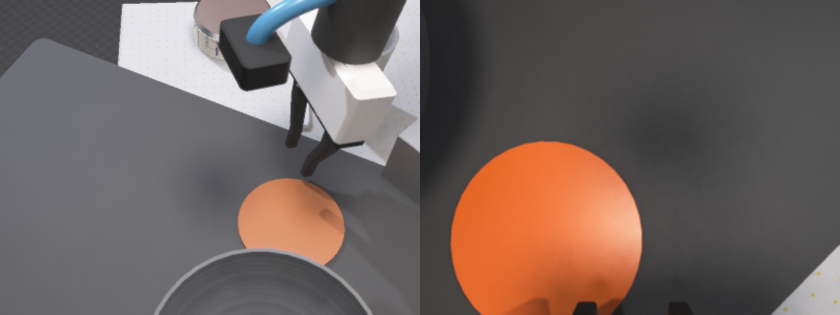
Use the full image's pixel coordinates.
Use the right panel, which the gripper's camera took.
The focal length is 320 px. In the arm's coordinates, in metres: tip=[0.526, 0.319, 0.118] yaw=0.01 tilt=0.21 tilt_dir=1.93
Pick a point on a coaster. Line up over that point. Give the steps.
Coaster: at (546, 233)
Going straight down, the gripper lands at: (637, 286)
Error right in the picture ≈ -0.044 m
Error up in the picture ≈ 0.024 m
Picture right, in the arm's axes = (cos(yaw), sin(yaw)) = (cos(0.01), sin(0.01)) = (1.000, 0.010)
Picture up, in the arm's axes = (-sin(yaw), cos(yaw)) = (-0.010, 1.000)
Move = error right × picture right + error up × picture up = -0.044 × (1.000, 0.010) + 0.024 × (-0.010, 1.000) = (-0.044, 0.024) m
Target = tip + move = (0.526, 0.319) + (-0.044, 0.024) = (0.482, 0.343) m
Distance to move = √((-0.044)² + 0.024²) = 0.050 m
Lined up before the move (within 0.02 m)? 0.050 ≥ 0.02, so no
